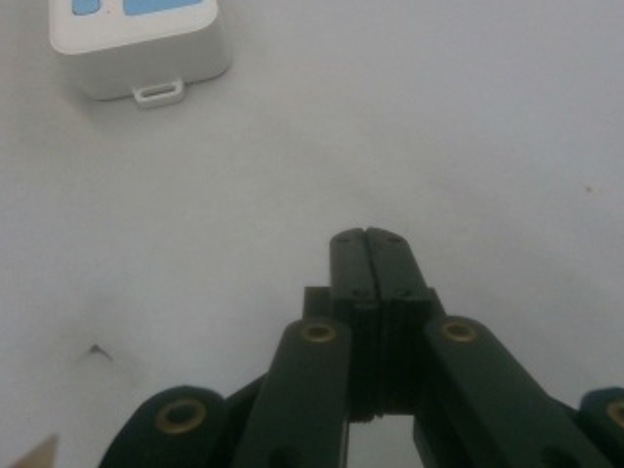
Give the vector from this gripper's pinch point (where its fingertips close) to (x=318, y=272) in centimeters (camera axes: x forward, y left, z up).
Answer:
(4.9, 1.0, -0.8)

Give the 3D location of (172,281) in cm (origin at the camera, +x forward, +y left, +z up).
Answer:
(16.1, 5.2, -1.8)

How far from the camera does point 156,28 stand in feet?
0.582

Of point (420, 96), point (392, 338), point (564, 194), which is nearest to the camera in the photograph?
point (392, 338)

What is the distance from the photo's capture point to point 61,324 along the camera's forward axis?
0.156 meters

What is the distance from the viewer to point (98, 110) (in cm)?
19.6

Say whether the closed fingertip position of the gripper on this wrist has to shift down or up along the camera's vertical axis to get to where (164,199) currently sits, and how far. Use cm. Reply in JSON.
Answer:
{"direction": "up", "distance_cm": 2.0}

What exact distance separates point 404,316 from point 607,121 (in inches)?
6.73

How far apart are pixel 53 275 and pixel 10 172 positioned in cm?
5.5

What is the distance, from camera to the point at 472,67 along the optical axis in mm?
201

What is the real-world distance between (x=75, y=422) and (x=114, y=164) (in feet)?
0.332

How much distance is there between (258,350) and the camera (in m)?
0.150

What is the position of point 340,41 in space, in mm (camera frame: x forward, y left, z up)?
(210, -14, 96)

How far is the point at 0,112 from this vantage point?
0.197 meters

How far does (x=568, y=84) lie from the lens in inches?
7.70

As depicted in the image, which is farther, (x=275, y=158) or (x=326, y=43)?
(x=326, y=43)

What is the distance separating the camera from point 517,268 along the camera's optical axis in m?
0.159

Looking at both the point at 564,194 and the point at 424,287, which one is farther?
the point at 564,194

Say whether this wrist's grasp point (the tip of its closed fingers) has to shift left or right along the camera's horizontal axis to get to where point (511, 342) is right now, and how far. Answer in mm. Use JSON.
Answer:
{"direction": "right", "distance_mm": 58}

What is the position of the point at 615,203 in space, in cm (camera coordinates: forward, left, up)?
(16.9, -12.5, 1.2)

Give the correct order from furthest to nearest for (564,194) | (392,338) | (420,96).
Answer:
(420,96) > (564,194) > (392,338)

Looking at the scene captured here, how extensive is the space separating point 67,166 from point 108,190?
2.3 centimetres

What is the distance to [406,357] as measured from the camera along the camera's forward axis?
8.0 centimetres

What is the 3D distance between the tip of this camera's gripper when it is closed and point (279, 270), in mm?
56

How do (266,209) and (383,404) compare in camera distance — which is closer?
(383,404)

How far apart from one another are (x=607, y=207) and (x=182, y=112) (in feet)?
0.615
